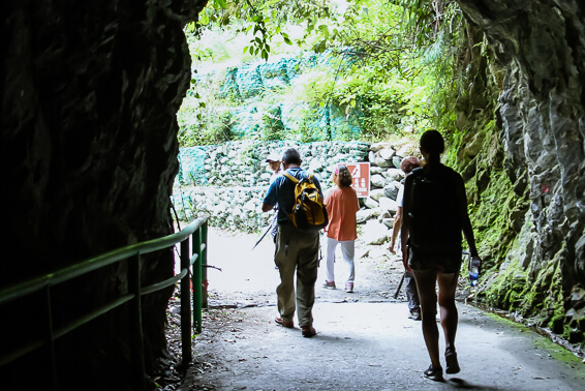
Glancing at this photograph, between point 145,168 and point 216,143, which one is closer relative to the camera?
point 145,168

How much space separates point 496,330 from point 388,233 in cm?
872

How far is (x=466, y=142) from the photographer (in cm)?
1199

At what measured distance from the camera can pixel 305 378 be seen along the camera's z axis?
222 inches

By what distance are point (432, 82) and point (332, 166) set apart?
8955 millimetres

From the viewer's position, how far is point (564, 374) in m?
5.62

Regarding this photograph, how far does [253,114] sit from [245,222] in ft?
12.9

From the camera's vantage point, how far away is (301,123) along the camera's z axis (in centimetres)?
2223

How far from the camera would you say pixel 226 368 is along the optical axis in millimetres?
5950

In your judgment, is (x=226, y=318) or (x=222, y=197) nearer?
(x=226, y=318)

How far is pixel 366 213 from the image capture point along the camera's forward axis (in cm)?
1802

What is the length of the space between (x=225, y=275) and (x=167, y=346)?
6.12 meters

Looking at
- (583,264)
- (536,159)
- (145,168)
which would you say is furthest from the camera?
(536,159)

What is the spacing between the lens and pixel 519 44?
7.43 m

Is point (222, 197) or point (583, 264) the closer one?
point (583, 264)

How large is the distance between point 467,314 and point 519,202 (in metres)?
2.36

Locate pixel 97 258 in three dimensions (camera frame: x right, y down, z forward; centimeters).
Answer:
(-112, 36, 420)

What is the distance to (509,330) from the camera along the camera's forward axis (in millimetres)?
7369

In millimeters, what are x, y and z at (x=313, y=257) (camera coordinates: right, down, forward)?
(217, 620, 7119)

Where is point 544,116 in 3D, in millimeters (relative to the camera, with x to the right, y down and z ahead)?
(2883, -900, 7738)

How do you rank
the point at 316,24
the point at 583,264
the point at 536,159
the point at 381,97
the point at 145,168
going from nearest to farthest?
the point at 145,168
the point at 583,264
the point at 536,159
the point at 316,24
the point at 381,97

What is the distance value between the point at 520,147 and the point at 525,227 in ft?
3.62

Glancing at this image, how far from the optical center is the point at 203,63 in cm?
2701
